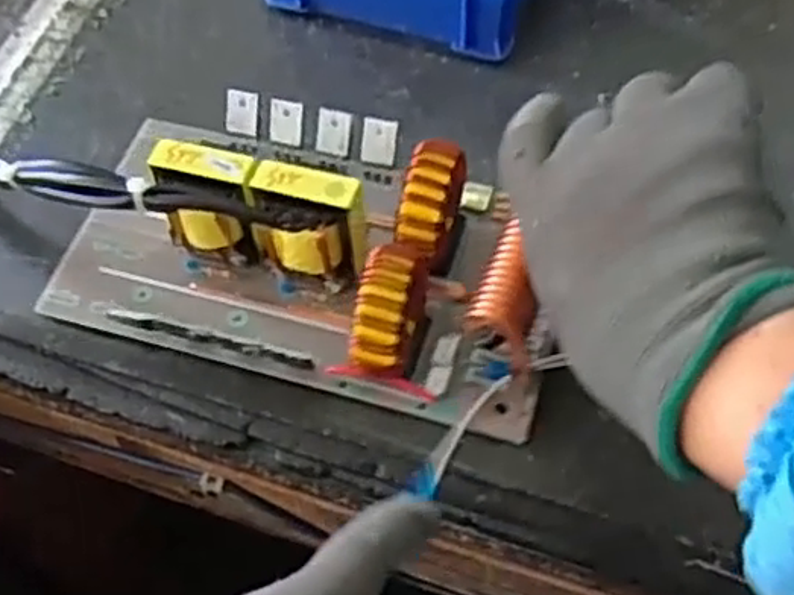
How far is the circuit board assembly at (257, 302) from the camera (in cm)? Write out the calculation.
Opposite edges: (61, 255), (540, 385)
Actual size ≈ 21.8 cm
Size in pixels = √((540 - 61)² + (385 - 255)²) = 496 px
Focal length ≈ 960 px
Depth = focal length × actual size / size in pixels = 960 × 21.8 / 496 = 42.2 cm
